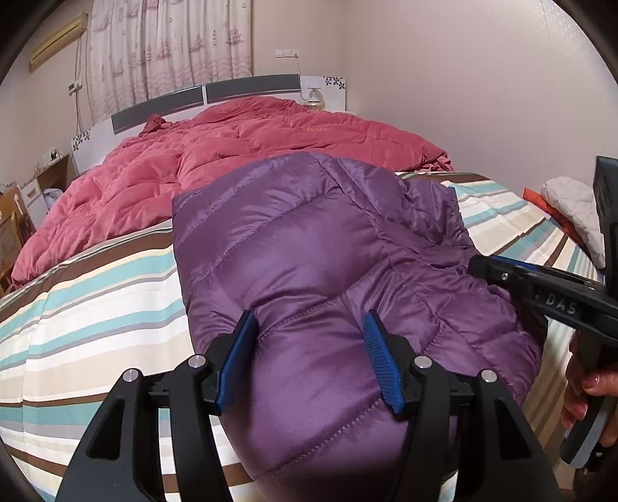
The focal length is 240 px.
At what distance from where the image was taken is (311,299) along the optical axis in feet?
0.43

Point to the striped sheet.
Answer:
[96,309]

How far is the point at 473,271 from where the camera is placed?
6.83 inches

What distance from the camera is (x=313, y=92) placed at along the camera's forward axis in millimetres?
1936

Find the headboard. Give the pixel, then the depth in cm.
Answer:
(251,87), 173.0 cm

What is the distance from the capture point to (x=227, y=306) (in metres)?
0.14

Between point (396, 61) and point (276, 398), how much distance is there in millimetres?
2109

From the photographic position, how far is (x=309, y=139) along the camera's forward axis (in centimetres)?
82.5

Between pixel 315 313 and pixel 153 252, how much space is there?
0.29 m

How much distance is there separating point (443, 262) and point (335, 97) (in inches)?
97.97

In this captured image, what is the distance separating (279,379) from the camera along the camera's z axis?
3.92 inches

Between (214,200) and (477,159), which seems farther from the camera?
(477,159)

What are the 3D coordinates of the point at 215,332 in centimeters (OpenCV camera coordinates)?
(-5.4, 4.4, 12.9)

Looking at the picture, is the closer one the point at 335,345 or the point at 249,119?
the point at 335,345

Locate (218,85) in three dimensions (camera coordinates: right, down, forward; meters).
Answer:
(-0.783, -1.509, 1.608)

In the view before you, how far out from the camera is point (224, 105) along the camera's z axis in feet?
5.18

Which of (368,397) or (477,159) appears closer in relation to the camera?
(368,397)

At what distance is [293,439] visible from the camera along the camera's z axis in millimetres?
78

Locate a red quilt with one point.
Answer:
[247, 154]

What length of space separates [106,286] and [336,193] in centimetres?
32.2
